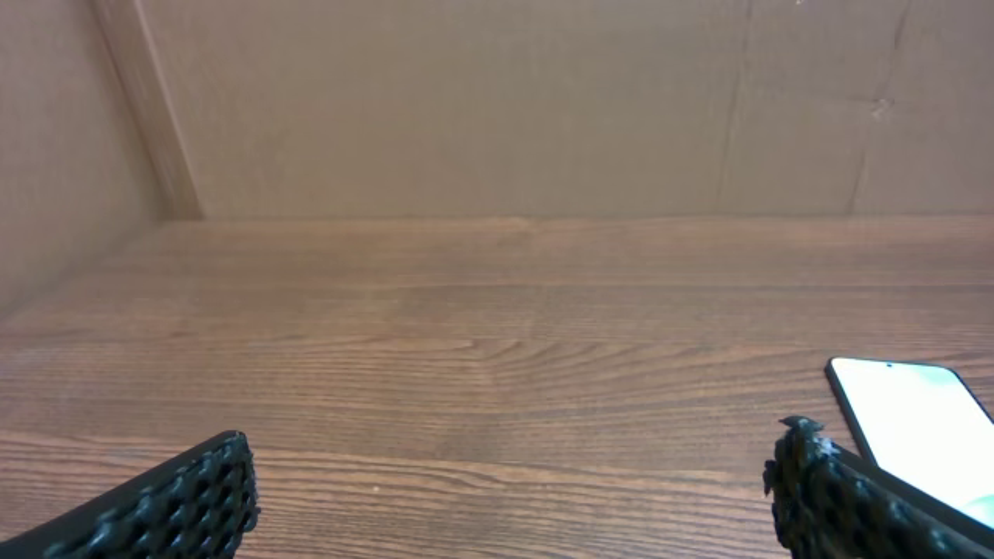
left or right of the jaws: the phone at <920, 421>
Right
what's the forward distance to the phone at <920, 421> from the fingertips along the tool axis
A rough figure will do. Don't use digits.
Sixteen centimetres
